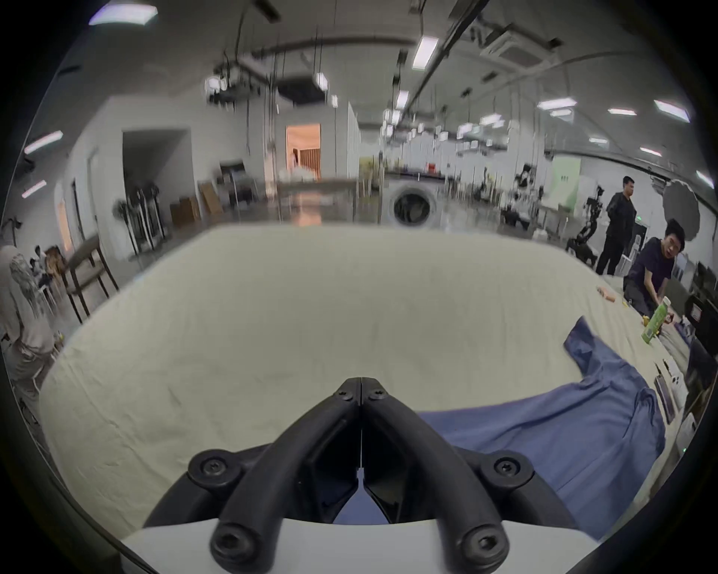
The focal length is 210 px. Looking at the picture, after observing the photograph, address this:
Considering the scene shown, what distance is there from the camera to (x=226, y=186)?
4639mm

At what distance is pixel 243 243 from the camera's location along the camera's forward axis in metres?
0.67

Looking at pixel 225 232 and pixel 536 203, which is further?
pixel 536 203

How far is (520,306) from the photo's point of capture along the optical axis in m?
0.39

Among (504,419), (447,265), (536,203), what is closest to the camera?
(504,419)

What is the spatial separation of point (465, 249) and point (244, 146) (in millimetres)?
6937

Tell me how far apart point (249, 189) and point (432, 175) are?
526.6 cm

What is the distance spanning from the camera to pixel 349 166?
6036mm

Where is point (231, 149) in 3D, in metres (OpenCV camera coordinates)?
(-3.658, -3.963, 4.482)

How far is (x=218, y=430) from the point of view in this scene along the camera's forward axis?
170mm

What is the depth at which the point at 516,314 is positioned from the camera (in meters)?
0.37

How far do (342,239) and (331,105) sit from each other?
267.79 inches

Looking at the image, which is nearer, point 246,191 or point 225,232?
point 225,232

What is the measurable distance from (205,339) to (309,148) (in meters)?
7.07

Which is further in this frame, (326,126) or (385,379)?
(326,126)

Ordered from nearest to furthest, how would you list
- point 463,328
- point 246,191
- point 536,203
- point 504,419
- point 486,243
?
point 504,419 → point 463,328 → point 486,243 → point 536,203 → point 246,191

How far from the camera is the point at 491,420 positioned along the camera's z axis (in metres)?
0.19

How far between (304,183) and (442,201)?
127.9cm

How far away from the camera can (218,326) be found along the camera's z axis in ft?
1.04

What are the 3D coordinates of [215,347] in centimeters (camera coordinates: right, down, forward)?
(-22.6, 9.5, 27.6)

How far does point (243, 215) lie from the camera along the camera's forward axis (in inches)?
154.37

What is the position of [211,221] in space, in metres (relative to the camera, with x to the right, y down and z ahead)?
(-3.136, -1.396, 3.639)

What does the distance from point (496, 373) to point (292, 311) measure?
0.35 m
